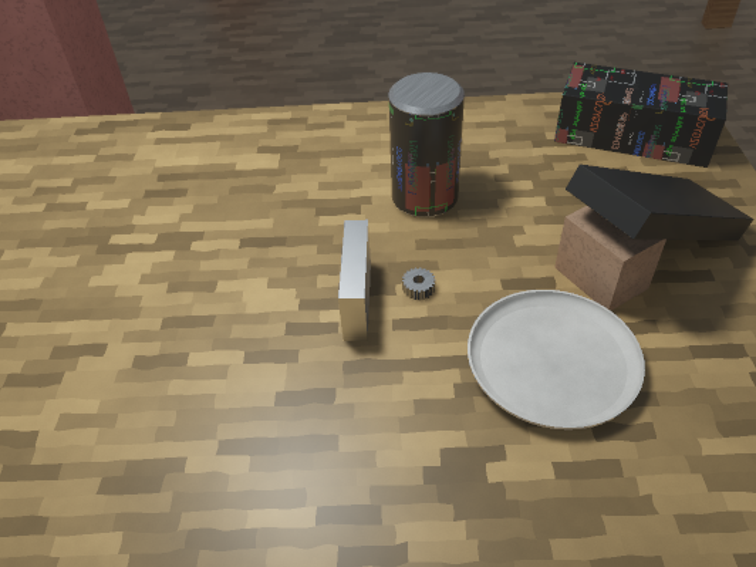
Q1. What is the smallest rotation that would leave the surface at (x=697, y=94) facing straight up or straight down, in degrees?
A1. approx. 0 degrees

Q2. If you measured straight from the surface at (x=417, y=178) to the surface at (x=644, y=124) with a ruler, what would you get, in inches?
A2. approx. 9.8 inches

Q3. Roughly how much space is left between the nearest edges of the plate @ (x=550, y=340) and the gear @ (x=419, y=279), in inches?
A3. approx. 2.0 inches

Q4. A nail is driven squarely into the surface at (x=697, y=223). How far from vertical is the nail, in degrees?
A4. approx. 89 degrees

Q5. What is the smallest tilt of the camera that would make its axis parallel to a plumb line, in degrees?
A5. approx. 43 degrees

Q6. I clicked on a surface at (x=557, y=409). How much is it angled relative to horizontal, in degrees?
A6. approx. 0 degrees

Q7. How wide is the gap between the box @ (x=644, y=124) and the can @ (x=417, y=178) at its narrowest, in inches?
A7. approx. 5.3 inches

